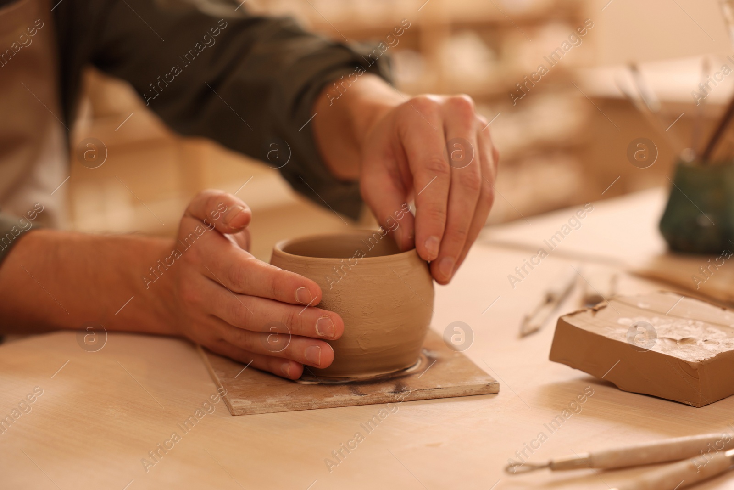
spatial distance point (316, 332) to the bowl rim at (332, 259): 0.041 meters
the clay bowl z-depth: 0.541 meters
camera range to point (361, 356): 0.551 meters
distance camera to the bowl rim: 0.535 meters
